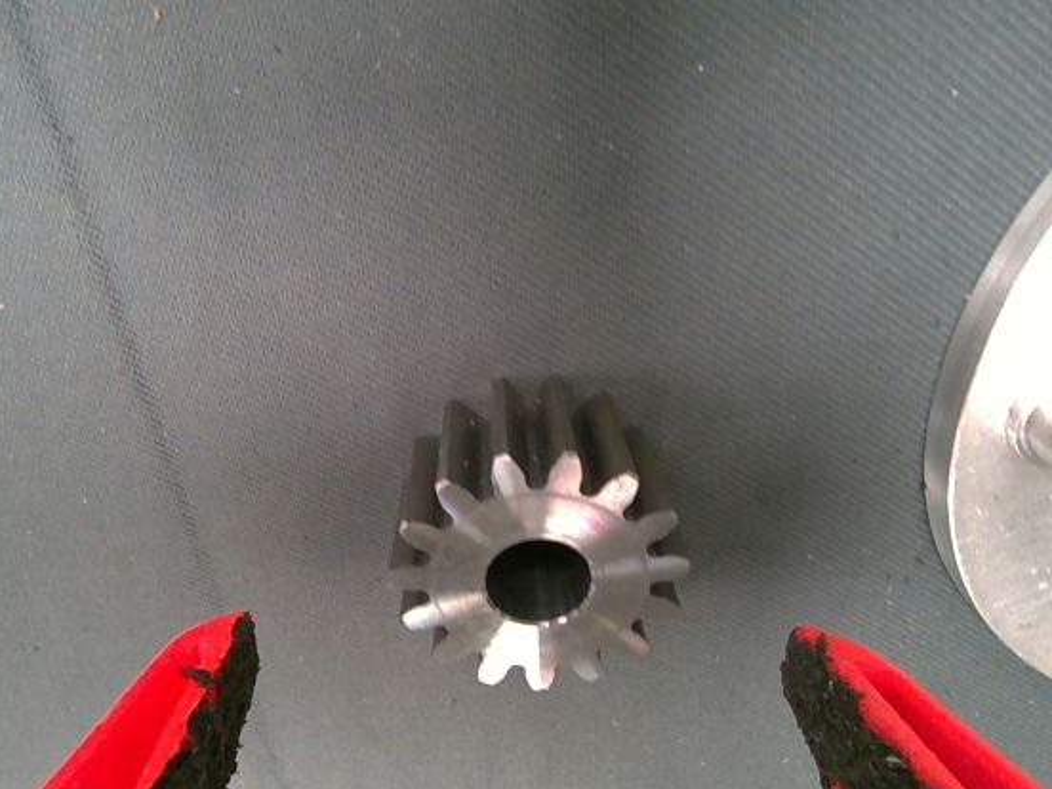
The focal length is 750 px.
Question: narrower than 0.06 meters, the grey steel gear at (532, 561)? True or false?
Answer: True.

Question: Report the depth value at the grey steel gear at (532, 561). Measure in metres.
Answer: 0.113 meters.

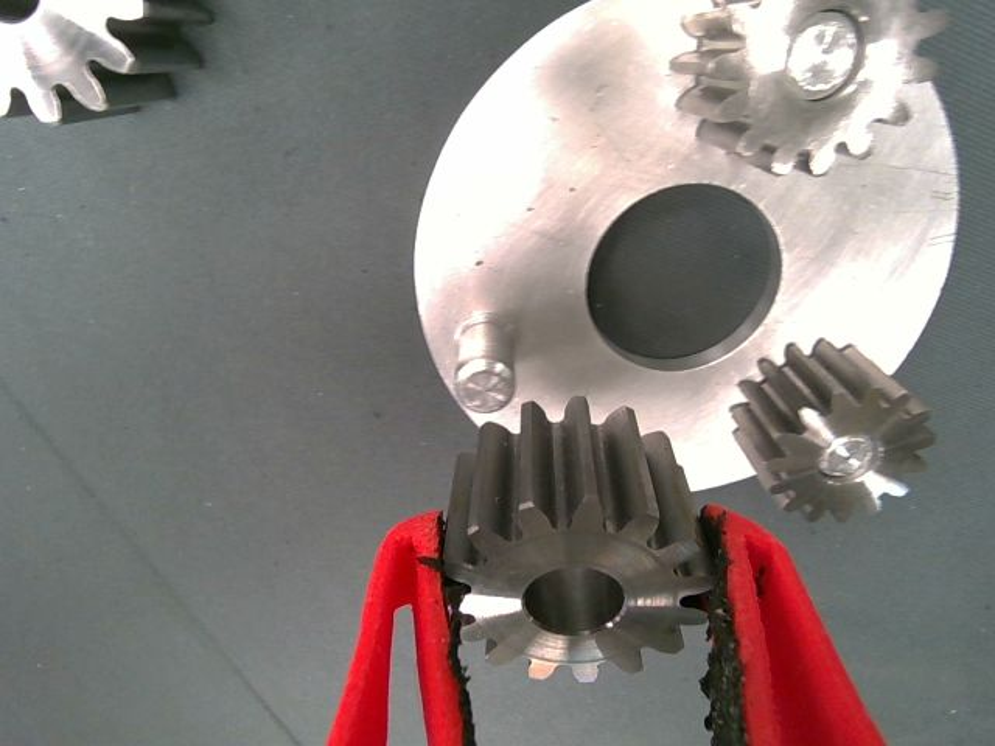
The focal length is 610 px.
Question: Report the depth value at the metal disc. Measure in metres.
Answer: 0.138 meters.

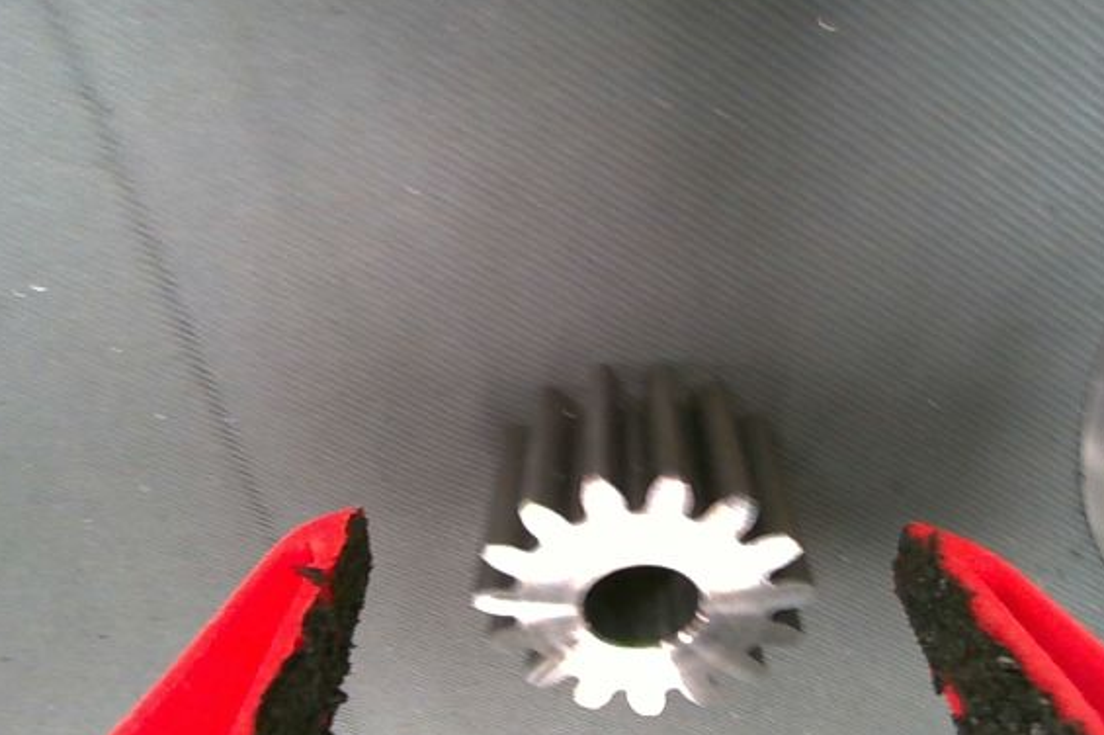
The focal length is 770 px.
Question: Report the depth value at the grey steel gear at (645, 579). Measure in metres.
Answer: 0.103 meters.

